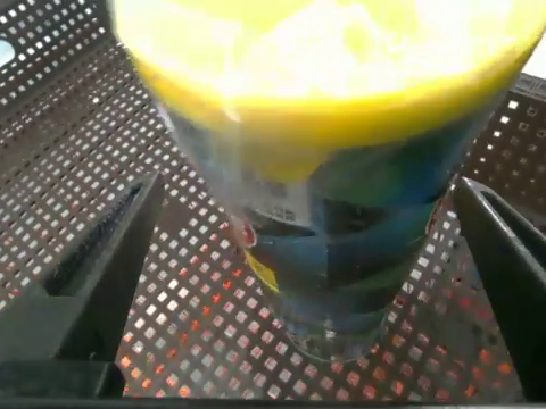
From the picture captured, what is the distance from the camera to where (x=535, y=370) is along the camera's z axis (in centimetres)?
8.2

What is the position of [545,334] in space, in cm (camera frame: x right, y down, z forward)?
(5.9, 2.8, 7.9)

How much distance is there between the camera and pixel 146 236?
11.2 cm

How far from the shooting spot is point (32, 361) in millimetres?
64

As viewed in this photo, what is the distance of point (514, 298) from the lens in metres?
0.090

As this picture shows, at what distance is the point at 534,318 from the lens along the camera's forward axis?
0.083 meters

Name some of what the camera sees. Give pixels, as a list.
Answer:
- perforated brown basket (40, 169)

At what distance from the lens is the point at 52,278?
8.2cm

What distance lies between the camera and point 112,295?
0.290 ft

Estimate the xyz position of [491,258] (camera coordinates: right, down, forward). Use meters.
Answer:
(0.061, 0.015, 0.101)

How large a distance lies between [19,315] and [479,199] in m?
0.119

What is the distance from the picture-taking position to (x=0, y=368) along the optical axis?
6.2 centimetres
